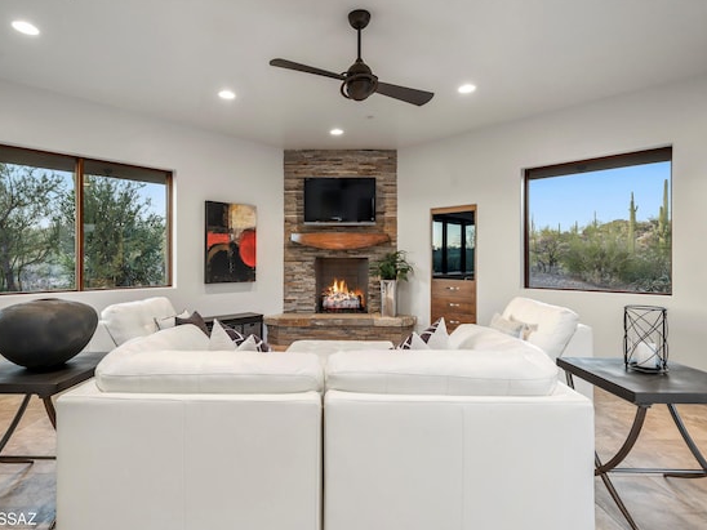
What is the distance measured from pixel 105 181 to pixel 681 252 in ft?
18.8

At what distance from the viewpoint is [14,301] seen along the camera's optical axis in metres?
3.65

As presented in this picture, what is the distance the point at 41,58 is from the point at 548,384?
4158 millimetres

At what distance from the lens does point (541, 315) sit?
2.87 m

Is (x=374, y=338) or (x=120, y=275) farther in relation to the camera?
(x=374, y=338)

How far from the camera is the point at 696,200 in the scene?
3740mm

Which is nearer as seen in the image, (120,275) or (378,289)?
(120,275)

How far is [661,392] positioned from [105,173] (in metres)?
5.00

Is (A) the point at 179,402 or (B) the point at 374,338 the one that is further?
(B) the point at 374,338

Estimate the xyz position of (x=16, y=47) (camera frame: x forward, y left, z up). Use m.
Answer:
(3.01, 2.54, 1.64)

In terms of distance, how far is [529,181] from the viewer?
4.92m

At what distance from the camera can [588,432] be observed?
4.79 feet

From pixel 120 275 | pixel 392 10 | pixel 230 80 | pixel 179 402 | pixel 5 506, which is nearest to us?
pixel 179 402

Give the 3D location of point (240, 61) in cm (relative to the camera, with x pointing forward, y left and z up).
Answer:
(331, 91, 164)

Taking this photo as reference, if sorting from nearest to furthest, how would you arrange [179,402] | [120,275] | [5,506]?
[179,402], [5,506], [120,275]

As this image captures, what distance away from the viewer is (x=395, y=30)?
292 cm

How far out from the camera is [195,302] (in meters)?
5.00

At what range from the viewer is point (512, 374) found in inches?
59.4

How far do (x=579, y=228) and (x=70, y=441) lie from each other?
4.85 metres

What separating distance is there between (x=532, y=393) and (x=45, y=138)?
14.9 ft

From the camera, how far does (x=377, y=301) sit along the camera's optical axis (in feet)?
19.3

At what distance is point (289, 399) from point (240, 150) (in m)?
4.62

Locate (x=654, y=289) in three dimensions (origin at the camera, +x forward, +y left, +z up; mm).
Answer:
(4086, -2885, -238)
